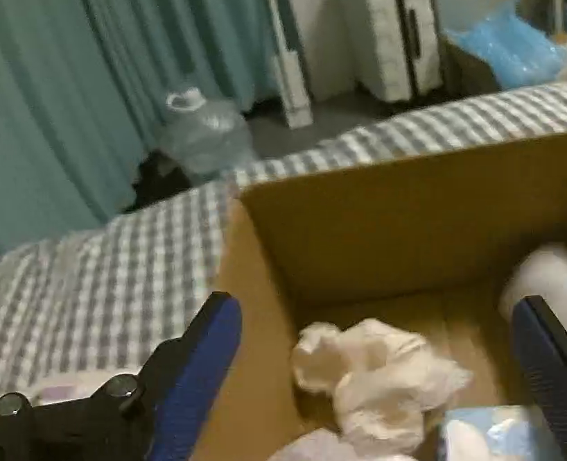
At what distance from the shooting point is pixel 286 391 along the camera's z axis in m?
0.21

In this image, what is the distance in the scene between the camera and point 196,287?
31.7 cm

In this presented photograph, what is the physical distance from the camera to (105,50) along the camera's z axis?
1724 millimetres

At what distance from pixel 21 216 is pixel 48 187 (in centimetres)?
18.9

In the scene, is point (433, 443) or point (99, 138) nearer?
point (433, 443)

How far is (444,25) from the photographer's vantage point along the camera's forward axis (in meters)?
1.46

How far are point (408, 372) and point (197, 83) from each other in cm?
196.5

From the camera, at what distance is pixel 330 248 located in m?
0.23

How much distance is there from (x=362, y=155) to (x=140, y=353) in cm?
24.7

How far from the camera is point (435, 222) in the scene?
21.0cm

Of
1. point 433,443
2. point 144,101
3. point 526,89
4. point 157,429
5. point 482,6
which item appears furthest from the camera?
point 144,101

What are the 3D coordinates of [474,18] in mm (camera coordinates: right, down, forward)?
(746, -857, 1448)

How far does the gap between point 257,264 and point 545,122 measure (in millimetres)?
283

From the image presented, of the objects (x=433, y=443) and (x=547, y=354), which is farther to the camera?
(x=433, y=443)

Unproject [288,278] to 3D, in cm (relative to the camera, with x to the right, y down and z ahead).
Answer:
(0.3, 2.8, 24.5)

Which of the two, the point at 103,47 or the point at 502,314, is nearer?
the point at 502,314

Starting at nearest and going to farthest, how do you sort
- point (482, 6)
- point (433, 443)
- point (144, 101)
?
point (433, 443) < point (482, 6) < point (144, 101)

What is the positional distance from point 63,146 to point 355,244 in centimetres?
138.8

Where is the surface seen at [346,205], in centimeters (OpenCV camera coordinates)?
(3.0, -1.2, 20.6)

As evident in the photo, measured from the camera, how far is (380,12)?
141.8 centimetres

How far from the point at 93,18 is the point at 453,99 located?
1.64 m

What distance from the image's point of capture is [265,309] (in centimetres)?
21.3

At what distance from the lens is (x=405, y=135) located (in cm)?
36.1
